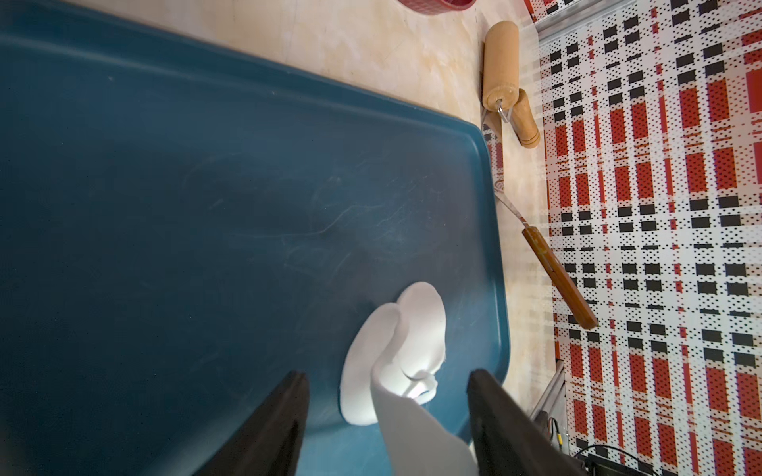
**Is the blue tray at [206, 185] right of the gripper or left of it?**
left

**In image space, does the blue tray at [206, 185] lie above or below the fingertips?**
above

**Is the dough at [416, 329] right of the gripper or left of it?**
right

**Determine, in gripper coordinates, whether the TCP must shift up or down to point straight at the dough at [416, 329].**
down

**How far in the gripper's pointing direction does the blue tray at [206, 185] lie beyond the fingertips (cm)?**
approximately 3.7 centimetres

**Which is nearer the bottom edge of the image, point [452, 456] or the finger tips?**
point [452, 456]

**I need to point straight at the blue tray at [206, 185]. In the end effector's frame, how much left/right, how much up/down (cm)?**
6.9 centimetres to the left; 5.8 centimetres up

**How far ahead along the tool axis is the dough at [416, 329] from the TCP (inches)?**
approximately 3.1 inches

